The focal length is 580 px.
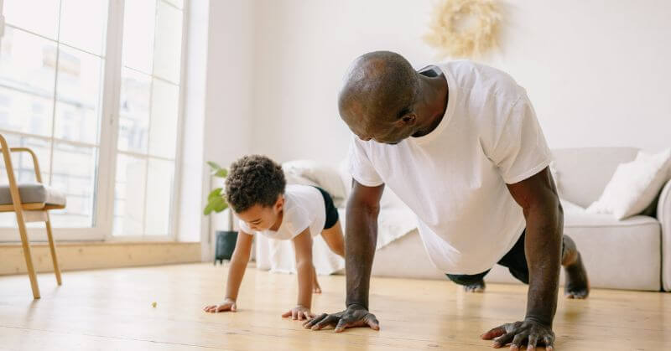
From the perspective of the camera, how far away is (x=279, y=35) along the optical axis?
5.41 meters

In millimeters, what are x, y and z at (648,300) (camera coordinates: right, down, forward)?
(1429, 570, 2645)

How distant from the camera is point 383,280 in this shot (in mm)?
3406

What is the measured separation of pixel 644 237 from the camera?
124 inches

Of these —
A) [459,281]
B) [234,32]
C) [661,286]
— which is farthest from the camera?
[234,32]

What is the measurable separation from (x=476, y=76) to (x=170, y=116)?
3826 millimetres

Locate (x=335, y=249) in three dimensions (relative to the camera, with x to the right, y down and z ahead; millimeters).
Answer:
(2, 344, 2701)

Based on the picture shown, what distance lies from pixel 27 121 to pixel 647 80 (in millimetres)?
4129

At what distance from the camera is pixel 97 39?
3988 millimetres

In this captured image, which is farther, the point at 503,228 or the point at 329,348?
the point at 503,228

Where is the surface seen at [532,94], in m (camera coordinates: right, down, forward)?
(1.51, -0.62, 4.44)

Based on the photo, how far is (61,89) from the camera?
367 cm

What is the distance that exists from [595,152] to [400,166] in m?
3.07

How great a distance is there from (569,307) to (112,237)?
120 inches

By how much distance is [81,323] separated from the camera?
1508 millimetres

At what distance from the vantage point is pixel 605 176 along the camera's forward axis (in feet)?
13.0

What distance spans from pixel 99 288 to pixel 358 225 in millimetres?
1428

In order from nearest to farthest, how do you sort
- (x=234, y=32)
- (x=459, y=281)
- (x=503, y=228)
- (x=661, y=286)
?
(x=503, y=228) < (x=459, y=281) < (x=661, y=286) < (x=234, y=32)

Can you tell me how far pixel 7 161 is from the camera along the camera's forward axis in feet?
7.17

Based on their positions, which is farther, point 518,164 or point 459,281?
point 459,281

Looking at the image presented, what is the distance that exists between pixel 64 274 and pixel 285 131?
254 cm

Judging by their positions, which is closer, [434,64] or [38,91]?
[434,64]

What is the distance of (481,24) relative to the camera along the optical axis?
4.50m
